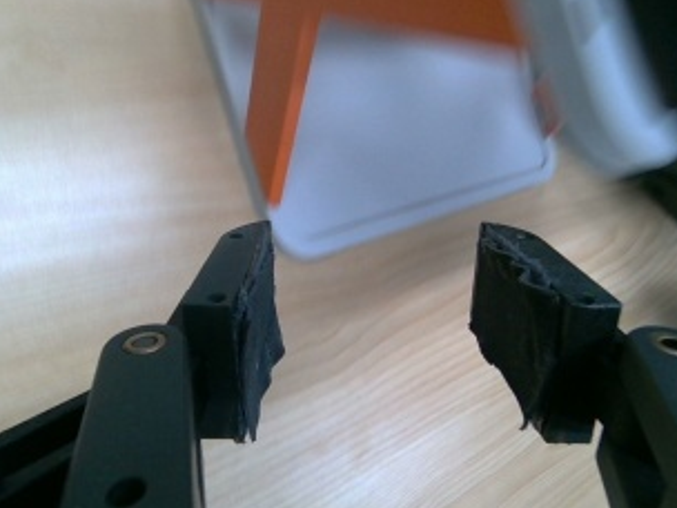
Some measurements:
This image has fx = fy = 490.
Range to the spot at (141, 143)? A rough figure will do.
Approximately 22 centimeters.

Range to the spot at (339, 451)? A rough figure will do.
Approximately 25 centimeters.

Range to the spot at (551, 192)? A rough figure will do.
Approximately 37 centimeters.

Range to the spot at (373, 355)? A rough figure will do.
Approximately 27 centimeters.

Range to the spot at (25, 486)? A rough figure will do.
Approximately 6 centimeters.

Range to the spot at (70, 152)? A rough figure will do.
Approximately 20 centimeters.

